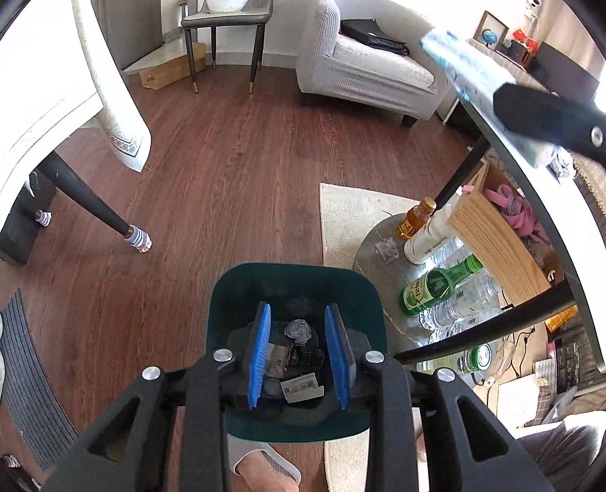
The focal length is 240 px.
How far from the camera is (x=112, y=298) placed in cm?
48.1

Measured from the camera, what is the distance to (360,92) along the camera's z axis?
88.2 cm

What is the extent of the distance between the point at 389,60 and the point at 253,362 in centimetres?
111.1

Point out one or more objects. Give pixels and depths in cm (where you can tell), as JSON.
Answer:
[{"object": "wooden box", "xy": [496, 240], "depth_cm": 25.2}, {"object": "dark green trash bin", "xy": [236, 303]}, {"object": "crumpled grey paper ball", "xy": [298, 328], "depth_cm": 51.1}]

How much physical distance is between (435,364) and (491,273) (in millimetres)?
198

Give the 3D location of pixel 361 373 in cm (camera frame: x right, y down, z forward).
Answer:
(2.1, 4.5, 7.5)

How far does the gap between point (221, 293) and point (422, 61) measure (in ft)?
4.273

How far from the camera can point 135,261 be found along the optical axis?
54.3 centimetres

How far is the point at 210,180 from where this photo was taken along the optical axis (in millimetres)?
712

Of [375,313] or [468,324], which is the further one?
[468,324]

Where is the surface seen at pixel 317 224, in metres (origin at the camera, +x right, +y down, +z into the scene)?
(0.040, -0.063, 0.698)

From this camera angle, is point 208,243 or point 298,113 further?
point 298,113

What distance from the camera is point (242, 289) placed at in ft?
1.152

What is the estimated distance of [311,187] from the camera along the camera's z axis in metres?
0.762

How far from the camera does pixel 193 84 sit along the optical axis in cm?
94.2

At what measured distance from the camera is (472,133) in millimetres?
1298

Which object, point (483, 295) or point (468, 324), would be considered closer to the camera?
point (483, 295)

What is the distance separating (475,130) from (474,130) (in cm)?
1.3
